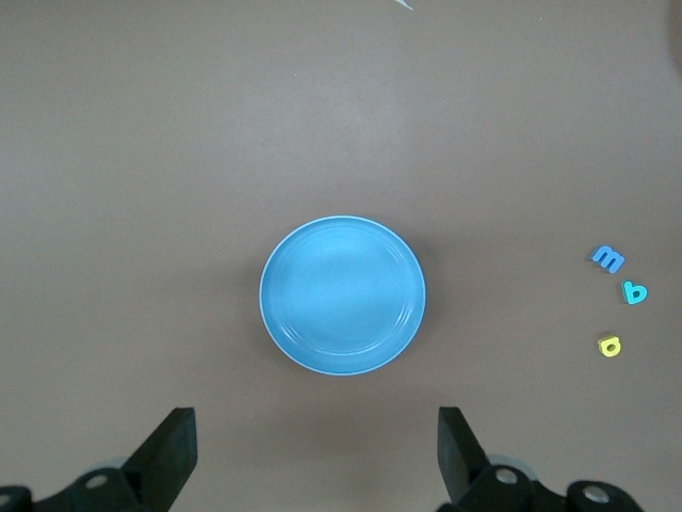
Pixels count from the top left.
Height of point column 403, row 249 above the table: 2.0 centimetres
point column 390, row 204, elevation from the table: 0.0 centimetres
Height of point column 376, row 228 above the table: 2.0 centimetres
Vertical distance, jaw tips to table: 35.0 centimetres
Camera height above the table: 50.0 centimetres
